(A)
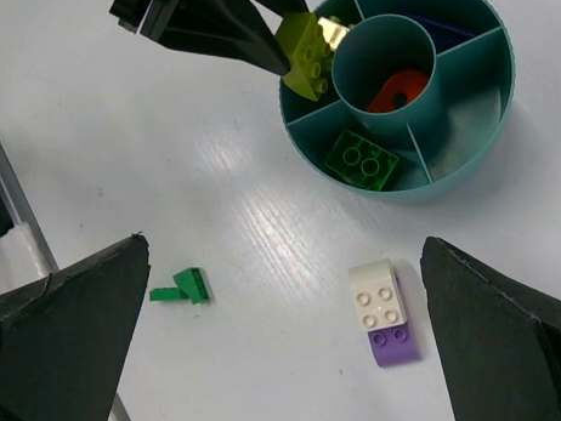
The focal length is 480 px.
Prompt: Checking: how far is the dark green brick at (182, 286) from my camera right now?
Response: Looks like 427mm.

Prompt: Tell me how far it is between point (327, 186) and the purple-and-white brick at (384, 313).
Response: Straight line: 119mm.

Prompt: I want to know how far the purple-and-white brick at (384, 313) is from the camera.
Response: Estimated at 336mm.

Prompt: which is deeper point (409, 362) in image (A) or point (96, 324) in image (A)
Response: It would be point (409, 362) in image (A).

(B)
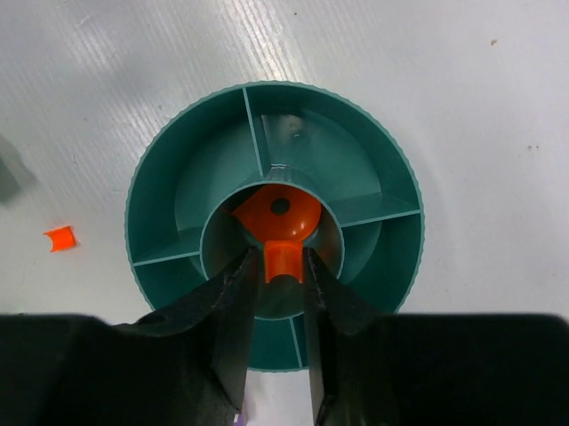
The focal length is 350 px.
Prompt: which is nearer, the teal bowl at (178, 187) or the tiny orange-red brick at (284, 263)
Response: The tiny orange-red brick is in front.

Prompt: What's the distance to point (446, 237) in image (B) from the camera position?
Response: 271mm, roughly.

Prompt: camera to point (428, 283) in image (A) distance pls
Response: About 143mm from the camera.

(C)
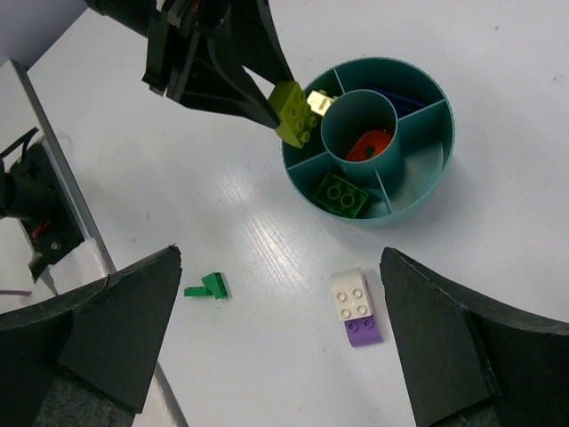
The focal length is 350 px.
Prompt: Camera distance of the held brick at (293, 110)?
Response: Roughly 278mm from the viewpoint.

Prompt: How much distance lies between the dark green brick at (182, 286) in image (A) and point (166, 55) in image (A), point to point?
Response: The distance is about 230mm.

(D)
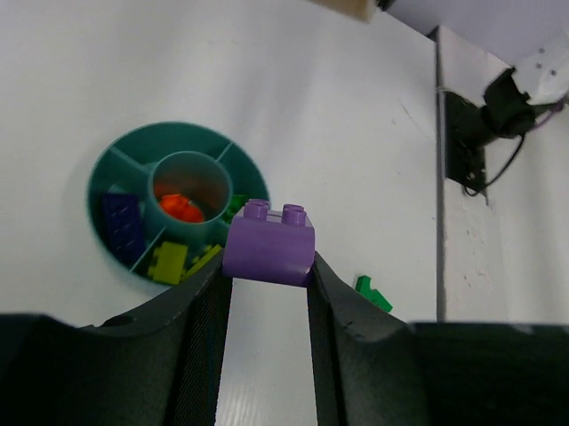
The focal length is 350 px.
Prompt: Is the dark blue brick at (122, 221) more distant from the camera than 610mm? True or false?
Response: false

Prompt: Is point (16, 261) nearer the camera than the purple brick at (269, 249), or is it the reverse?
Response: The purple brick at (269, 249), I think.

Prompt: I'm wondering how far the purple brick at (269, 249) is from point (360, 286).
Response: Around 324mm, point to point.

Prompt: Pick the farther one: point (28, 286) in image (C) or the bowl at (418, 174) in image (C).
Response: Point (28, 286) in image (C) is deeper.

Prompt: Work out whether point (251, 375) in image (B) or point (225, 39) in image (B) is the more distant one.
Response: My answer is point (251, 375) in image (B).

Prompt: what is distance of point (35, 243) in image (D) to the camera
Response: That's 312mm.

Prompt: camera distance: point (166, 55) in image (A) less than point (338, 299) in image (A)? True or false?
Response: false

